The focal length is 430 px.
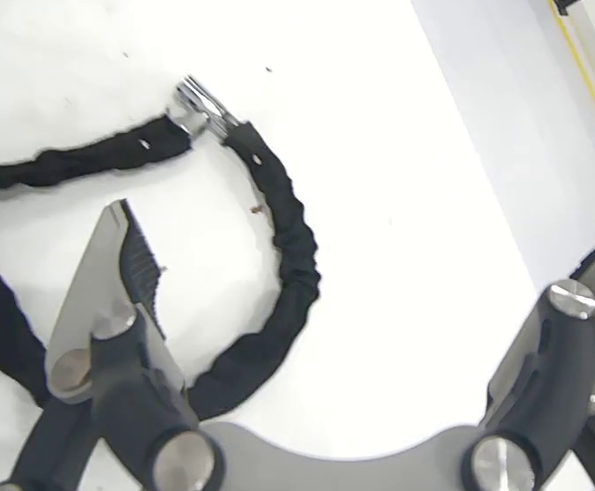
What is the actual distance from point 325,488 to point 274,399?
0.836 feet

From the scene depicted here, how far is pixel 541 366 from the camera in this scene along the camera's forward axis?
0.07m

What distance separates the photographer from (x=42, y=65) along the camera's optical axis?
26.3cm

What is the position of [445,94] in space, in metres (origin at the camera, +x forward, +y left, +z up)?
(0.474, -0.169, 0.176)

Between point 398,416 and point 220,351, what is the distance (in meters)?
0.16

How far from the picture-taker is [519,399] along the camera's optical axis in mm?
72

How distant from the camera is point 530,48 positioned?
201.0cm

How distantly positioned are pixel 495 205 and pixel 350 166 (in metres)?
0.22

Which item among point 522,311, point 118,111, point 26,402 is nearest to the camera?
point 26,402

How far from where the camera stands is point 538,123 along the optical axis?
1867 millimetres

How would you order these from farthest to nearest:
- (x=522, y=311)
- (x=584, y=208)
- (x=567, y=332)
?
(x=584, y=208) > (x=522, y=311) > (x=567, y=332)

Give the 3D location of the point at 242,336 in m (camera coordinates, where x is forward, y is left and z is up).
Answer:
(0.300, 0.039, -0.060)

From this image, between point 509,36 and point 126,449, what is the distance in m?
2.39

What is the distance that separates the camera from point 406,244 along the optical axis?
1.301 ft

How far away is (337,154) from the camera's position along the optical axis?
0.37 meters

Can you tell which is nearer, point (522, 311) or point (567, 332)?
point (567, 332)

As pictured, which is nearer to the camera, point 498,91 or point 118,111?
point 118,111

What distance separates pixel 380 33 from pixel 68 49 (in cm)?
30.2

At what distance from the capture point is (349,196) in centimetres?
37.0

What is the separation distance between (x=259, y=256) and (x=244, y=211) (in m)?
0.03

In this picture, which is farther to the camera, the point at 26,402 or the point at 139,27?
the point at 139,27

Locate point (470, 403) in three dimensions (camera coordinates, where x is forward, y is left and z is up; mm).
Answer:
(404, -158, -150)

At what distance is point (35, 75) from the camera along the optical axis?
260 mm
